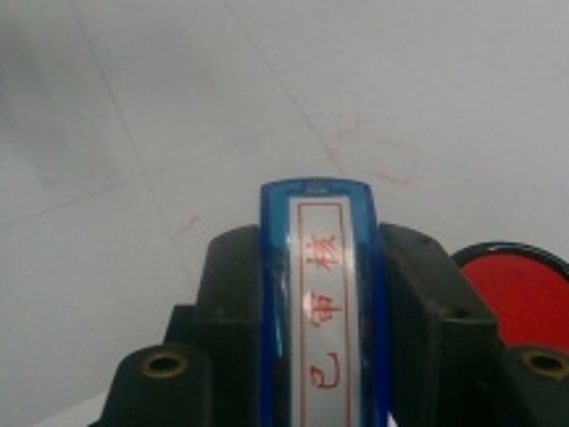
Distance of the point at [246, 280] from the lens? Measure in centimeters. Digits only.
8.4

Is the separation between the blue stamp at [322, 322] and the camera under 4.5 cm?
Nope.

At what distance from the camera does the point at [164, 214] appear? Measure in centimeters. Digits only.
28.2

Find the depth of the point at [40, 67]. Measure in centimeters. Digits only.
35.4

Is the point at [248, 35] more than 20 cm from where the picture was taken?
Yep.

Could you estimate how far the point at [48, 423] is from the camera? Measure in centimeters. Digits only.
22.1

